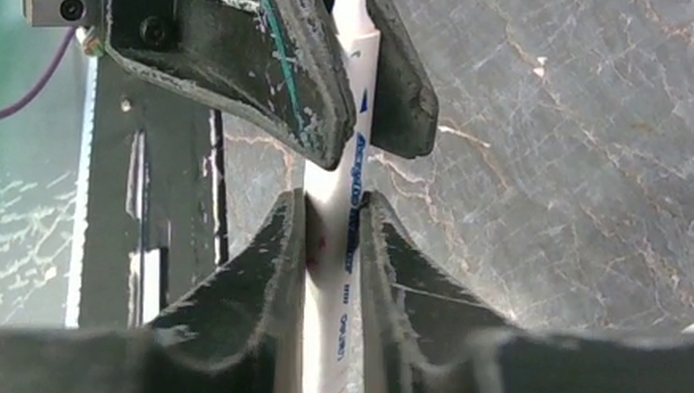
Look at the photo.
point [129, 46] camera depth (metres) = 0.17
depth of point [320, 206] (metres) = 0.14
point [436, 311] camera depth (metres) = 0.09
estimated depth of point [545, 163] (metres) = 0.35
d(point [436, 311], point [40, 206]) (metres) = 0.51
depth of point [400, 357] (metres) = 0.07
